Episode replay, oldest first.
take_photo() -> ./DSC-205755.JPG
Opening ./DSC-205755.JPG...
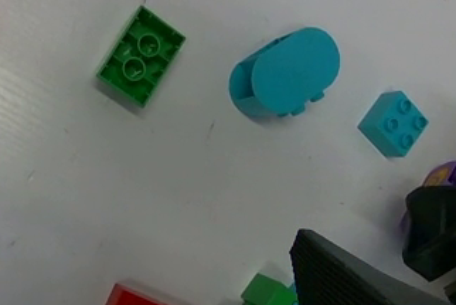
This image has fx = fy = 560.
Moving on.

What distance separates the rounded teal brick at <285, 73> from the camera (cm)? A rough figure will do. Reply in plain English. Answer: Estimated at 32cm.
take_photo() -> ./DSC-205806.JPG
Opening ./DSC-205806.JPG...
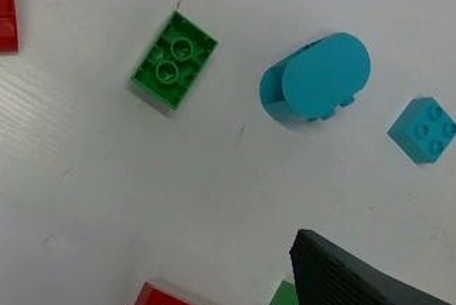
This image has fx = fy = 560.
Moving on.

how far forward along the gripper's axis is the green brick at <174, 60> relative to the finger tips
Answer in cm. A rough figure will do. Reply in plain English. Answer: Approximately 17cm.
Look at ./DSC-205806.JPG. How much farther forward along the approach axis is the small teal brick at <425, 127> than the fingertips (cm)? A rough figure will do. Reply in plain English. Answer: Roughly 17cm ahead of the tips.
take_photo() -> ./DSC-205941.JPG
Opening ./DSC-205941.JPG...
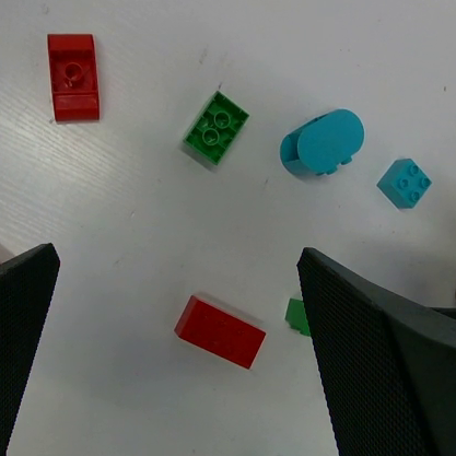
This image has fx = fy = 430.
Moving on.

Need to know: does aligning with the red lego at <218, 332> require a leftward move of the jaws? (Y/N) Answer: N
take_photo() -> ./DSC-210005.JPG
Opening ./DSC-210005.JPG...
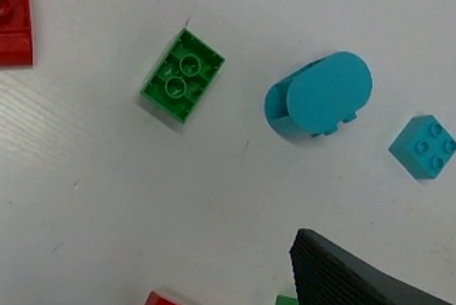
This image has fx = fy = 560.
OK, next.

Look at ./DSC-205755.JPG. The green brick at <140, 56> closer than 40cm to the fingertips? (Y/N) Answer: Y
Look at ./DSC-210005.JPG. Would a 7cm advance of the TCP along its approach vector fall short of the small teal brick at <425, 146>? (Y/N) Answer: Y
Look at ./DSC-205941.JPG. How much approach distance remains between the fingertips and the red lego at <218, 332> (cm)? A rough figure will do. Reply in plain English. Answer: Approx. 5cm.
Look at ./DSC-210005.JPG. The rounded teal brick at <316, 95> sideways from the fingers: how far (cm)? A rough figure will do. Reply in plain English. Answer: Just about 10cm right.
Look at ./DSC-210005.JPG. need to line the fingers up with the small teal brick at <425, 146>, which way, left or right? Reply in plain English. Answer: Right, as far as I can tell.
